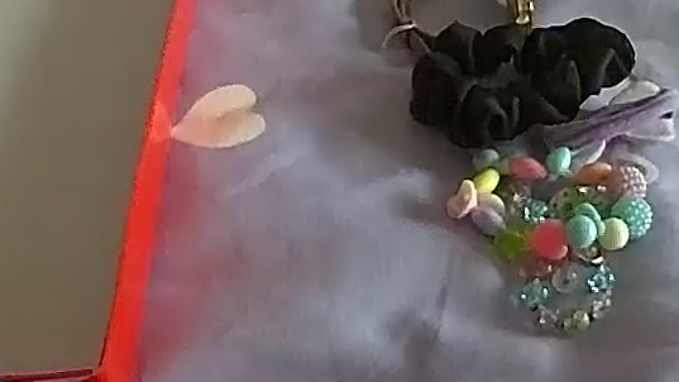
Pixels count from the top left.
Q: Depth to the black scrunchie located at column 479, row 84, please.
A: approximately 270 millimetres
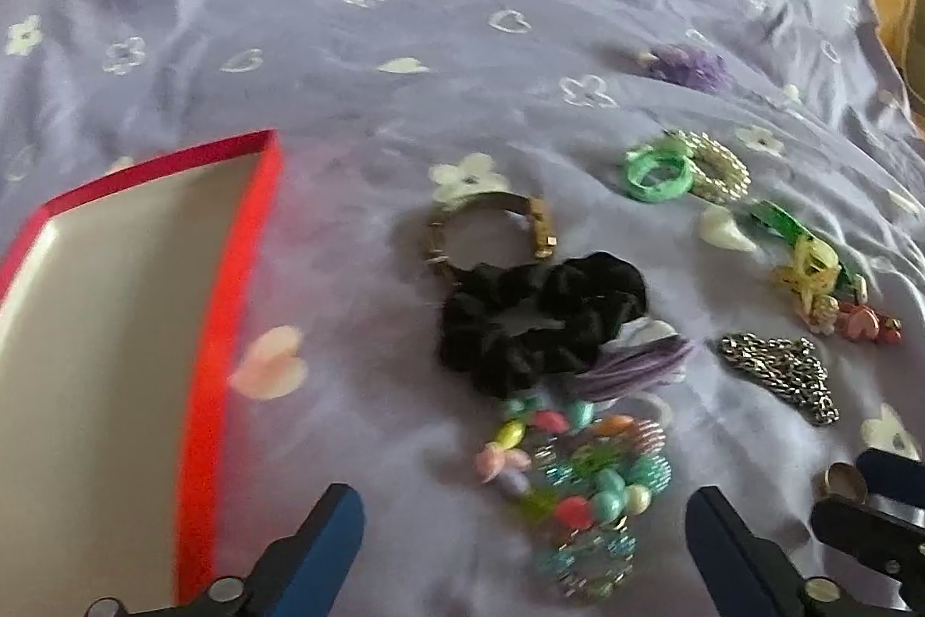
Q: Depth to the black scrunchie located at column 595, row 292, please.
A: approximately 190 millimetres
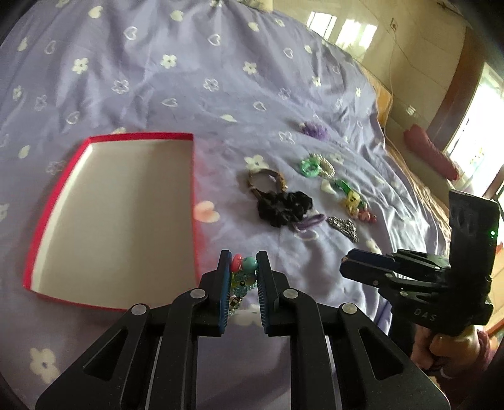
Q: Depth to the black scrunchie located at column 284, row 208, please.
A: approximately 265 millimetres
